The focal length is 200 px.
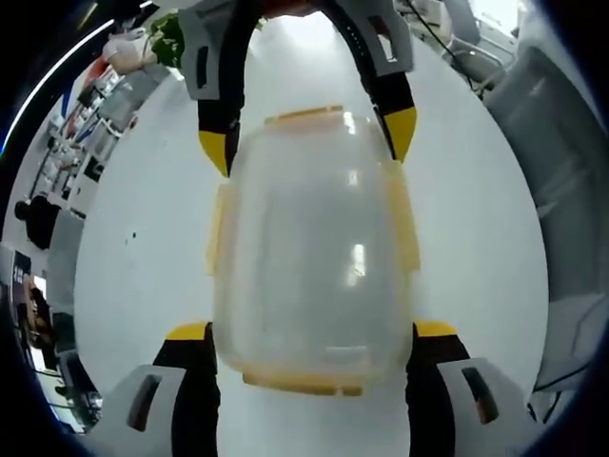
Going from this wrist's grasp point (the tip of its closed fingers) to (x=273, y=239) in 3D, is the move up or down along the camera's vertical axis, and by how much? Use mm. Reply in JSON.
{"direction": "up", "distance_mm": 41}

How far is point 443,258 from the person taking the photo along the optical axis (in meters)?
0.145

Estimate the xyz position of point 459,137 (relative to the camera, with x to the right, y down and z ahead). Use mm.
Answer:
(182, -112, 176)

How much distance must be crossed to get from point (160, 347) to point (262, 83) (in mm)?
453

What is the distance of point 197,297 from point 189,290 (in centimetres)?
1.4

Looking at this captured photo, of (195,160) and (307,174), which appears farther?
(195,160)

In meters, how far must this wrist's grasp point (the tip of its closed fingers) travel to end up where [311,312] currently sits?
0.047

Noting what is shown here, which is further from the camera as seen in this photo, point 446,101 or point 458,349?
point 446,101

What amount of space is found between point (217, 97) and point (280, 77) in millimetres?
286

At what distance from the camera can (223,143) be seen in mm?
113

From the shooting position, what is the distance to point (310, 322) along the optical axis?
16.3cm

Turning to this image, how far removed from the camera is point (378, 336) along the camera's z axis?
0.145m

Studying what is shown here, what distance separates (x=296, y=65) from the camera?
11.75 inches

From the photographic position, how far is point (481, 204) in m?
0.148

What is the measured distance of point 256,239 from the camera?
0.201 metres

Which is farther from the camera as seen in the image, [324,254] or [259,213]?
[259,213]

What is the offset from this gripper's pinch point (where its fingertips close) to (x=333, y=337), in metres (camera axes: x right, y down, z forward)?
(0.023, 0.041, 0.030)

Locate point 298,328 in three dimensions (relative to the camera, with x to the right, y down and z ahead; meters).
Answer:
(-0.010, 0.087, 0.163)

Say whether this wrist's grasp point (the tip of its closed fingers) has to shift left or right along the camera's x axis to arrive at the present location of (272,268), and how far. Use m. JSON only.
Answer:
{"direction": "left", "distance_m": 0.033}

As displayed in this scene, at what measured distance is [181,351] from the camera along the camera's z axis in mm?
64

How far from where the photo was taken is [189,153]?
0.270 m

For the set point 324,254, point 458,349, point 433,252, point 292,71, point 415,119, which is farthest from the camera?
point 292,71

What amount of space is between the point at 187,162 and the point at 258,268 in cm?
21.3

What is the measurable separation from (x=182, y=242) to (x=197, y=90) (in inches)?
7.31

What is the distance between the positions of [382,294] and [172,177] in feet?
1.081

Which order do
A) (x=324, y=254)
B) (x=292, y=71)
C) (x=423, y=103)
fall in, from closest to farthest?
(x=324, y=254) → (x=423, y=103) → (x=292, y=71)

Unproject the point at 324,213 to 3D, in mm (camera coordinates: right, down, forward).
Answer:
(15, -15, 196)
